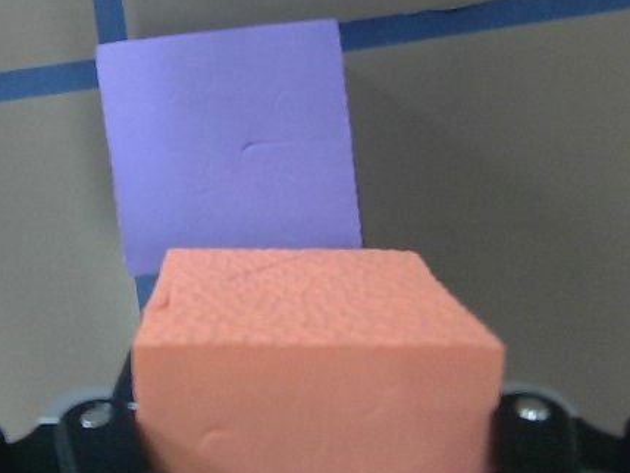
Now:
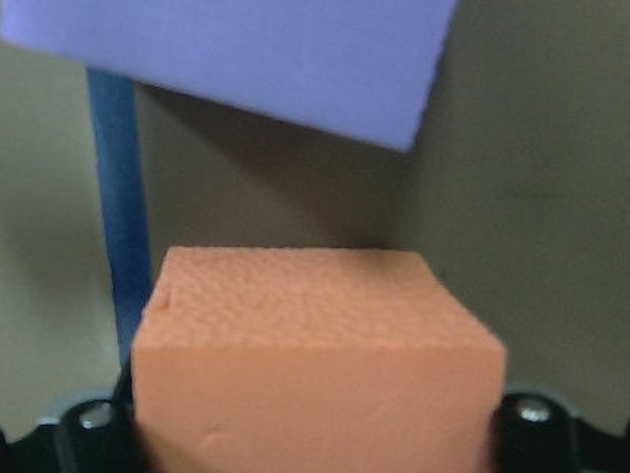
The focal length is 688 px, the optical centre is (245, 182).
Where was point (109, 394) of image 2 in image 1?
on the gripper
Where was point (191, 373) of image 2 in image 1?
moved
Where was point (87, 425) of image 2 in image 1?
on the gripper
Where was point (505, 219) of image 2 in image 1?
hidden
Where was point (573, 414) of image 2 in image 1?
on the gripper
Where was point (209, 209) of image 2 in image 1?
hidden
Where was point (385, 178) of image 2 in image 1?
hidden
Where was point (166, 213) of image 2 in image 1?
hidden
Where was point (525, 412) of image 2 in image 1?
on the gripper
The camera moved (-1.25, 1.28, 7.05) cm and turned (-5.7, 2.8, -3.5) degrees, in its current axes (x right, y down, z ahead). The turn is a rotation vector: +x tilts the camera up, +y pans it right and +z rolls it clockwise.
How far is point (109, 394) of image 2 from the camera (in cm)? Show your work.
Match in image 1: it moves with the camera, so can't triangulate
Depth by eye ≈ 11.5 cm
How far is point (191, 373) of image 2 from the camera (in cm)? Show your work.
Match in image 1: it moved, so can't triangulate
Depth by eye ≈ 10.4 cm
